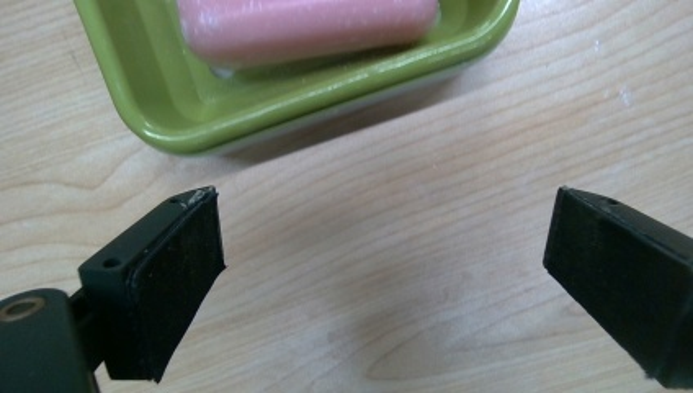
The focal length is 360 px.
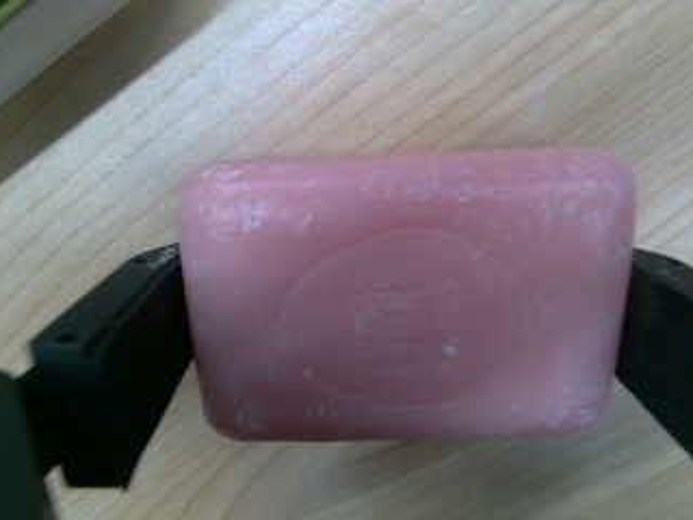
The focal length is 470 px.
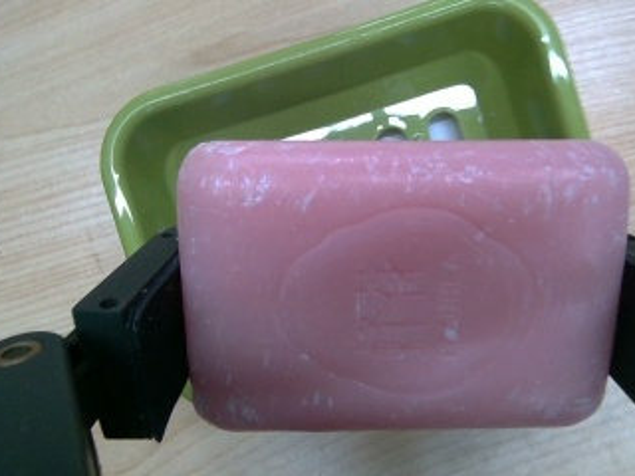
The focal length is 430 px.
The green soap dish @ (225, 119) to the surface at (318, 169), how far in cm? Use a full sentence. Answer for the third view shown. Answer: The vector from the green soap dish @ (225, 119) to the surface at (318, 169) has a length of 7.5 cm.
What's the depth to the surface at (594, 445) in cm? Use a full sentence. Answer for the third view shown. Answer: The photo places the surface at (594, 445) at a depth of 14.3 cm.
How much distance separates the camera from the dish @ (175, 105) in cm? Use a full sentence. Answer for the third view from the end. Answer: The distance from the camera to the dish @ (175, 105) is 12.4 cm.
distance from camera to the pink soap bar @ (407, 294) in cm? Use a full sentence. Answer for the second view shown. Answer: From the lens, the pink soap bar @ (407, 294) is about 6.9 cm away.
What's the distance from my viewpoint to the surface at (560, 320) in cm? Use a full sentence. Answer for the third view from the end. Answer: The distance from the camera to the surface at (560, 320) is 14.9 cm.
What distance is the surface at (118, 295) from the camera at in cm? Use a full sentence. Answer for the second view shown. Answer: The scene depth at the surface at (118, 295) is 7.1 cm.
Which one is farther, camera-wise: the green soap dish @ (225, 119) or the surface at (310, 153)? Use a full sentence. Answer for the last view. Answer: Of the two, the green soap dish @ (225, 119) and the surface at (310, 153), the farther is the green soap dish @ (225, 119).
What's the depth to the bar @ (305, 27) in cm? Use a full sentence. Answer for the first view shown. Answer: The photo places the bar @ (305, 27) at a depth of 10.0 cm.
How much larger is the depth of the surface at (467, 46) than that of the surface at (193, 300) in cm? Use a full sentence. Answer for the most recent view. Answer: The depth offset of the surface at (467, 46) relative to the surface at (193, 300) is 5.0 cm.
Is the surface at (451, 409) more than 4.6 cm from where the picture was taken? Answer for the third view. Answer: Yep.
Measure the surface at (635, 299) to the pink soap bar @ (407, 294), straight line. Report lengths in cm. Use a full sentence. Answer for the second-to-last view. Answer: The surface at (635, 299) and the pink soap bar @ (407, 294) sit about 3.9 cm from each other.
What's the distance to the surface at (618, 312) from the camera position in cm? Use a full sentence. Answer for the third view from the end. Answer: The photo places the surface at (618, 312) at a depth of 6.7 cm.
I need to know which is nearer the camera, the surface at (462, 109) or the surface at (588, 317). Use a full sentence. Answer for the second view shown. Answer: For the surface at (462, 109) versus the surface at (588, 317), closer to the camera is the surface at (588, 317).
